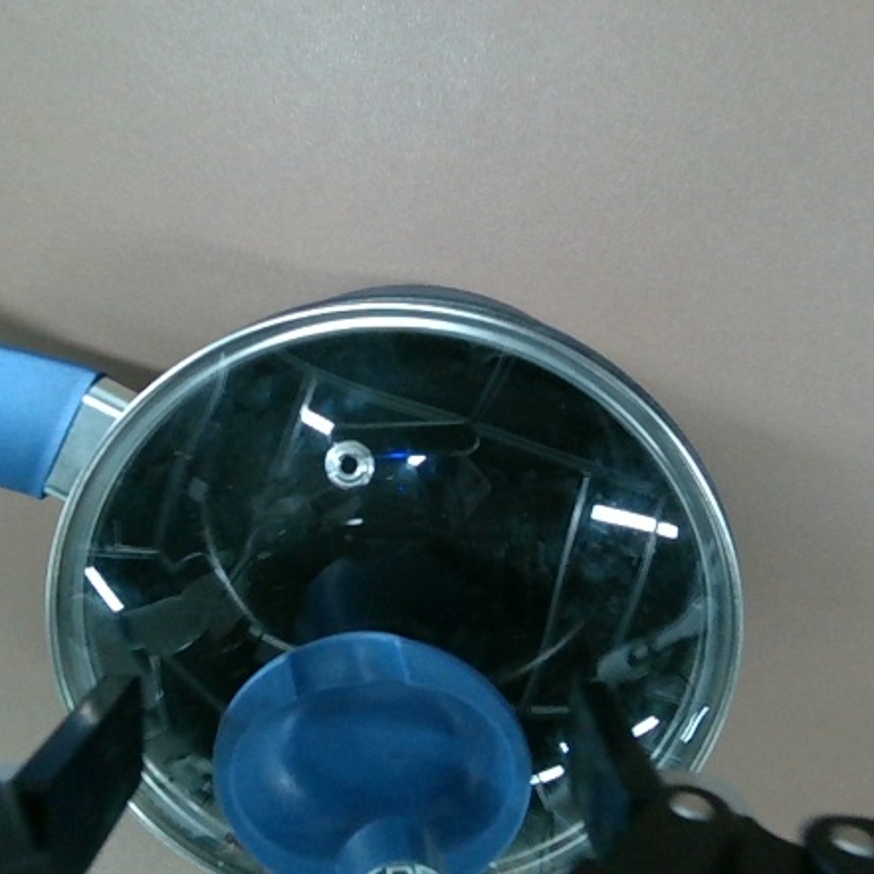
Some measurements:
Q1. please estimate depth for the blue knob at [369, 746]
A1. In camera coordinates, the blue knob at [369, 746] has a depth of 14.8 centimetres.

